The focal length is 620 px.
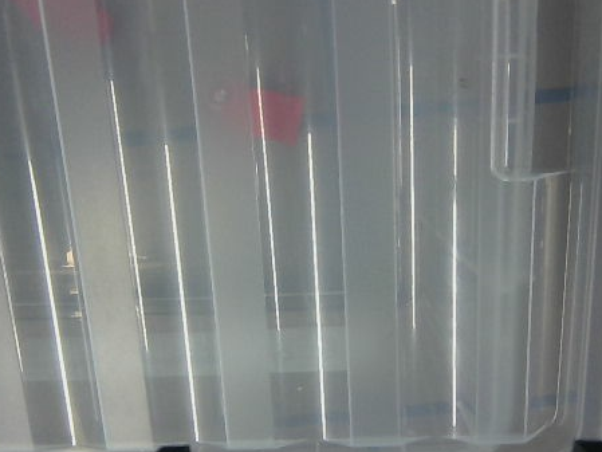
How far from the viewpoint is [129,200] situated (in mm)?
291

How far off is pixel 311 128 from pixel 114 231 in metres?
0.106

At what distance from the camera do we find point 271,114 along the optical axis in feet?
0.920

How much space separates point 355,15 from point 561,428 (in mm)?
220

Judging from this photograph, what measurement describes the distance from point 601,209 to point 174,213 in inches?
7.60

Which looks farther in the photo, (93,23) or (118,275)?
(118,275)

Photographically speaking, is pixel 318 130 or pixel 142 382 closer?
pixel 318 130

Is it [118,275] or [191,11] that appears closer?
[191,11]

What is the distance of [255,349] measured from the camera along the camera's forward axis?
311mm

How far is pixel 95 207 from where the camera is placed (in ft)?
0.962

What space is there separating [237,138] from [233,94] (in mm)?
20

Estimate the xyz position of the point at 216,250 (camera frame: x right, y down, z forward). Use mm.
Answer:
(-39, 11, 293)

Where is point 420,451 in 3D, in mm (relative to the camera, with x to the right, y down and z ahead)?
(61, 114, 311)

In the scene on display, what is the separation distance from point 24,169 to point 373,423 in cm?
20.7

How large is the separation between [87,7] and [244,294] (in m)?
0.145

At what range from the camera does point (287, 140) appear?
11.15 inches

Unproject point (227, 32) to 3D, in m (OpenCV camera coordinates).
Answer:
(-0.031, -0.082, 0.267)

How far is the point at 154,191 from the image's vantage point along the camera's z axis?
0.947 feet

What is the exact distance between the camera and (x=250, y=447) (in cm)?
32.0

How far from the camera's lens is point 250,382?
0.316m

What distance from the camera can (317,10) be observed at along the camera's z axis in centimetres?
26.7
